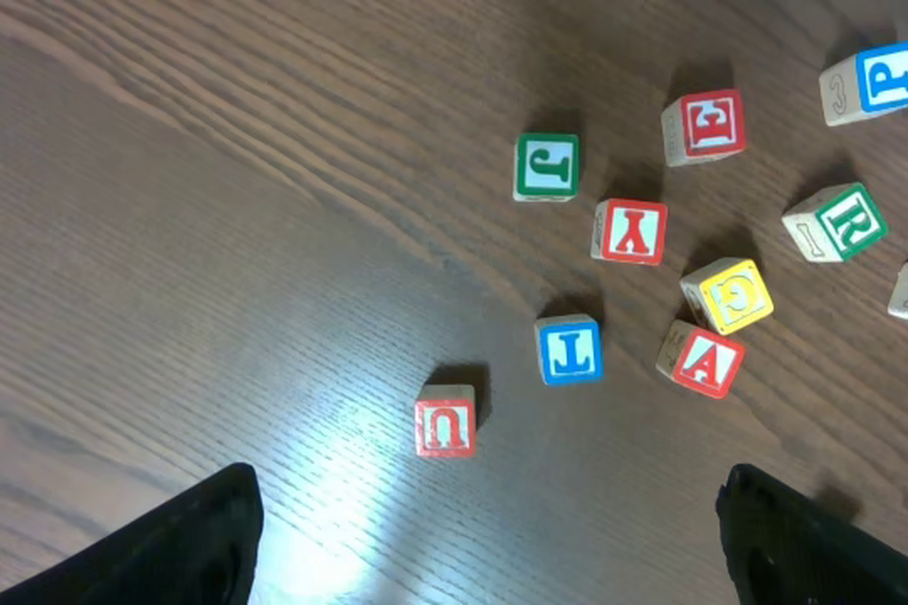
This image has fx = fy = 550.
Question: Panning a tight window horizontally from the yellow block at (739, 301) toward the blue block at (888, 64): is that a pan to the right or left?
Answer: Right

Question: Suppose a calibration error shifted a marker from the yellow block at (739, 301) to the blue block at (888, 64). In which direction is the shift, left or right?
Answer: Right

